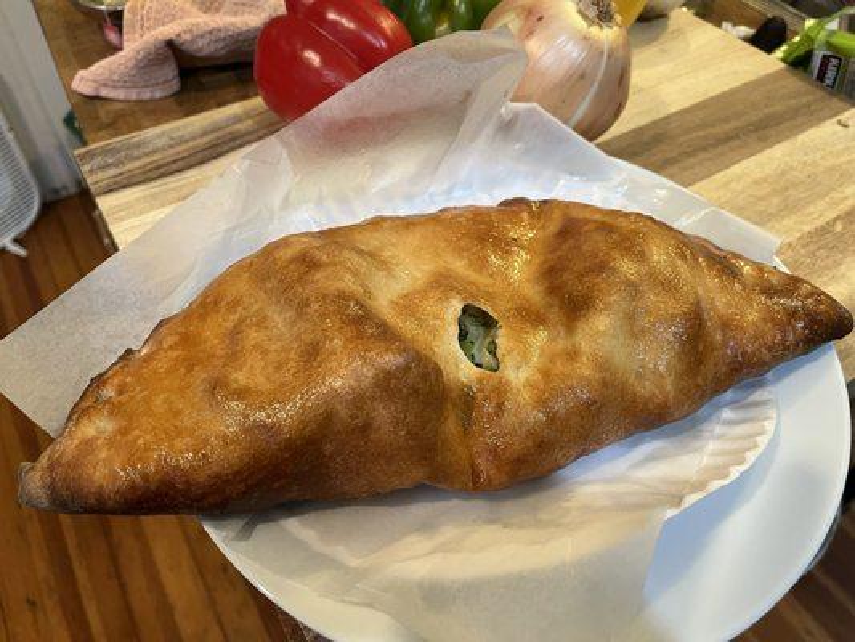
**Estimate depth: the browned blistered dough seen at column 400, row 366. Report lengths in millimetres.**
383 mm

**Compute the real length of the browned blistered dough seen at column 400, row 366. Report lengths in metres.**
0.310 m

